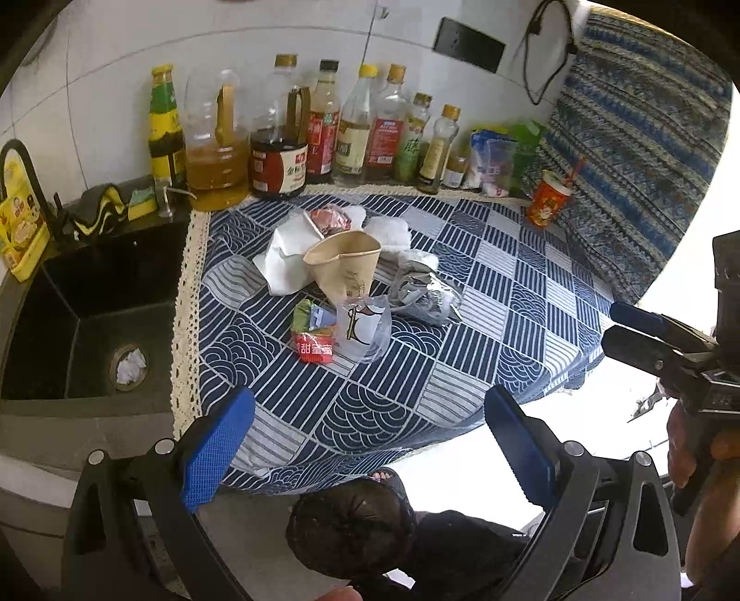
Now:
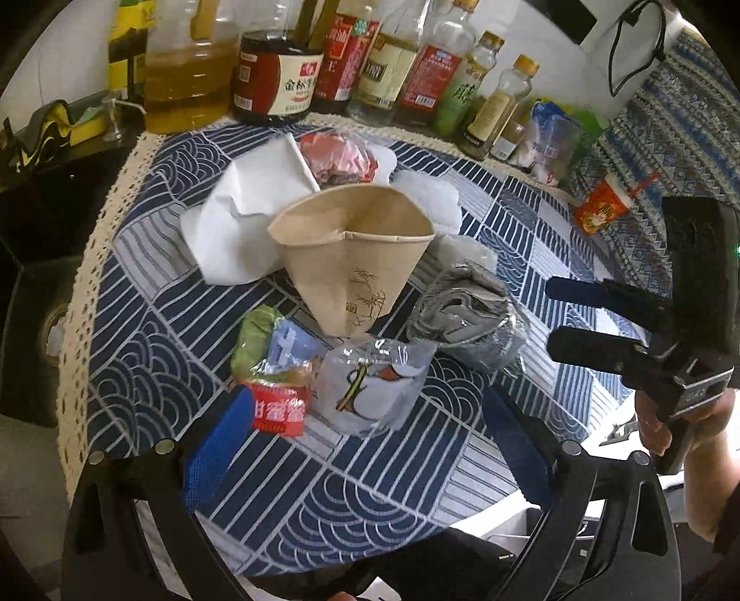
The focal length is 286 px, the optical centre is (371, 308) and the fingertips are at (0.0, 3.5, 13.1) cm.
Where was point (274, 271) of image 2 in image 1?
[306, 285]
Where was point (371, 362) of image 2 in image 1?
[358, 305]
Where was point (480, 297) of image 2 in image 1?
[416, 277]
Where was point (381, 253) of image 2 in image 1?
[357, 261]
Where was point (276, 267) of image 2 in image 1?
[306, 283]
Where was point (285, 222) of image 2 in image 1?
[310, 255]
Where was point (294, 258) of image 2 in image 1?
[317, 271]
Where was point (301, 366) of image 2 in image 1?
[327, 327]
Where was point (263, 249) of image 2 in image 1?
[299, 274]
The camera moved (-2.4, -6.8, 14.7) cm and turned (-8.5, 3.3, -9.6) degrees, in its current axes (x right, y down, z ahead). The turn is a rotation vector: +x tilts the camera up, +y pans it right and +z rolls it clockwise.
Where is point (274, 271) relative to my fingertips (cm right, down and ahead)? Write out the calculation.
Same point in image 1: (306, 285)
Lens distortion: small
Corrected for the turn = (306, 285) rotated by (8.5, -3.3, 9.6) degrees = (295, 228)
Shift in y = 228 - 271 = -43 px
Pixels from centre = 228 - 308 = -80 px
Depth = (focal length * move down - pixels from centre * move ahead) / shift = (286 * (-6.8) - (-80) * 14.7) / (-43) = (-1944.8 - (-1176)) / (-43) = -768.8 / (-43) = 17.9 cm
Right of the camera ~ -6.4 cm
Down from the camera ~ -2.4 cm
Offset = (right, down, depth) - fingertips = (-6.4, -2.4, 17.9) - (0.0, 3.5, 13.1) = (-6.4, -5.9, 4.8) cm
Between the fingers? no
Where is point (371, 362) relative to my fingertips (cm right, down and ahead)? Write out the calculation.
Same point in image 1: (358, 305)
Lens distortion: small
Corrected for the turn = (358, 305) rotated by (8.5, -3.3, 9.6) degrees = (345, 259)
Shift in y = 259 - 362 = -103 px
Pixels from centre = 259 - 308 = -49 px
Depth = (focal length * move down - pixels from centre * move ahead) / shift = (286 * (-6.8) - (-49) * 14.7) / (-103) = (-1944.8 - (-720.3)) / (-103) = -1224.5 / (-103) = 11.9 cm
Right of the camera = (x - centre x) * depth / focal length = (371 - 371) * 11.9 / 286 = 0.0 cm
Down from the camera = (y - centre y) * depth / focal length = (362 - 308) * 11.9 / 286 = 2.2 cm
Offset = (right, down, depth) - fingertips = (0.0, 2.2, 11.9) - (0.0, 3.5, 13.1) = (0.0, -1.3, -1.2) cm
Between the fingers? maybe
